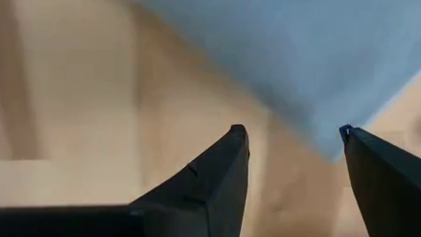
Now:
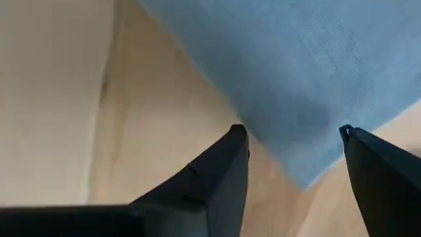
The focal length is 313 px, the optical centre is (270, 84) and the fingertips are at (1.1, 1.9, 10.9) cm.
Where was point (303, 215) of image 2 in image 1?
[339, 188]
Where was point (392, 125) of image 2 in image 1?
[415, 85]
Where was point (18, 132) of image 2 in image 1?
[74, 146]
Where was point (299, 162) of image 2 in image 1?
[326, 137]
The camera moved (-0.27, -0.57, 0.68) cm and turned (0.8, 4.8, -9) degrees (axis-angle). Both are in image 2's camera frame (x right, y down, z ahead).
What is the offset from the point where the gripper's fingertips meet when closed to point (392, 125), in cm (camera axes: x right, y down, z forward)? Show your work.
Same point in image 1: (415, 85)
Lens distortion: small
Corrected for the turn = (415, 85) rotated by (-0.8, -4.8, 9) degrees = (382, 109)
Shift in y = 109 - 125 = -16 px
Pixels from centre = 109 - 84 = 25 px
Depth = (focal length * move down - pixels from centre * move ahead) / shift = (313 * (-0.57) - 25 * 0.68) / (-16) = (-178.41 - 17) / (-16) = -195.41 / (-16) = 12.2 cm
Right of the camera = (x - centre x) * depth / focal length = (392 - 270) * 12.2 / 313 = 4.8 cm
Down from the camera = (y - centre y) * depth / focal length = (125 - 84) * 12.2 / 313 = 1.6 cm
Offset = (right, down, depth) - fingertips = (4.8, 1.6, 12.2) - (1.1, 1.9, 10.9) = (3.7, -0.3, 1.3) cm
Between the fingers? maybe
